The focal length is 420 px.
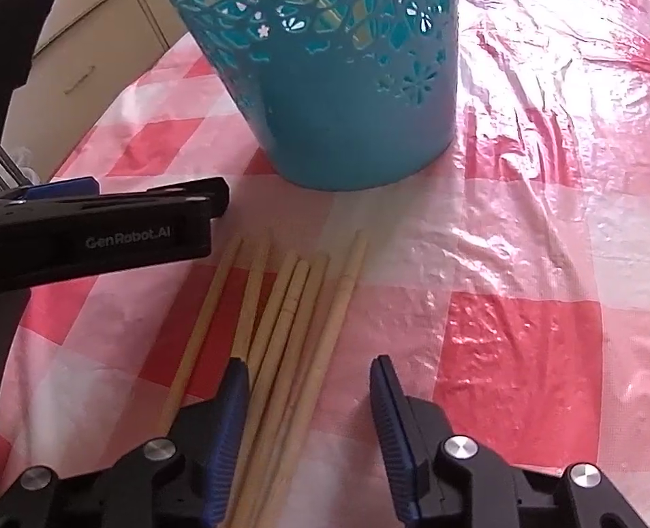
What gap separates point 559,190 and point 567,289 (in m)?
0.049

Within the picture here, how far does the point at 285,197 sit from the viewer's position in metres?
0.190

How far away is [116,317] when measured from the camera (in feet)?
0.563

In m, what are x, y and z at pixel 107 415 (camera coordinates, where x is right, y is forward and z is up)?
(-0.085, 0.142, -0.060)

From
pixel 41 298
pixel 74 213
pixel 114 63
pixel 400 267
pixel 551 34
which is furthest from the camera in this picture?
pixel 114 63

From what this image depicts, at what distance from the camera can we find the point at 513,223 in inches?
5.93

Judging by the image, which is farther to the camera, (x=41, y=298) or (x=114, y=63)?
(x=114, y=63)

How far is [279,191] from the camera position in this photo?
0.636 ft

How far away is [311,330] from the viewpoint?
14.6cm

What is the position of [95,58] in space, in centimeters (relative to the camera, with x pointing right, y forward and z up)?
(-73.2, 108.7, 66.6)

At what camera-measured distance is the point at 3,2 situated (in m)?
0.075

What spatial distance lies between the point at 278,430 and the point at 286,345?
0.031m

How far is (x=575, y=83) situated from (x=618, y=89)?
2.7cm

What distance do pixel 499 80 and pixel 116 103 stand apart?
29.5 cm

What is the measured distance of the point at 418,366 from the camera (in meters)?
0.128

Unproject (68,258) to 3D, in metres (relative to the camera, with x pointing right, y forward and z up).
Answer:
(-0.070, 0.099, 0.002)

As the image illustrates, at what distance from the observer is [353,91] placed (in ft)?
0.456

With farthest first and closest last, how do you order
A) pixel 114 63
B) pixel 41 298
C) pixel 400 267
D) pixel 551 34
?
pixel 114 63 → pixel 551 34 → pixel 41 298 → pixel 400 267

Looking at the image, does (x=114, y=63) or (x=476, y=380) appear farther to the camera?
(x=114, y=63)

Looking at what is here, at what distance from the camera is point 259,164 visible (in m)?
0.210

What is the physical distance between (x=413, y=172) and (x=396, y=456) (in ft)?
0.417

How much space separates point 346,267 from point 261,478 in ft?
0.269

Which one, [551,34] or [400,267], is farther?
[551,34]
